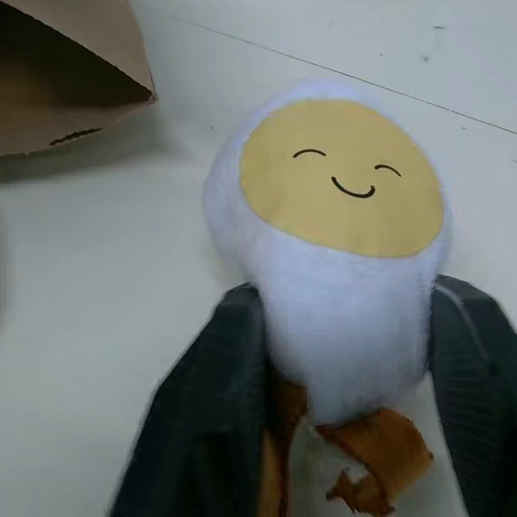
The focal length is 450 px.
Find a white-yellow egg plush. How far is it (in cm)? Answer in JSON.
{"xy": [325, 199], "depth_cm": 9.0}
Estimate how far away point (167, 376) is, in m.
0.068
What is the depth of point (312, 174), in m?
0.094
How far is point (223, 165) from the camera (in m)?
0.107
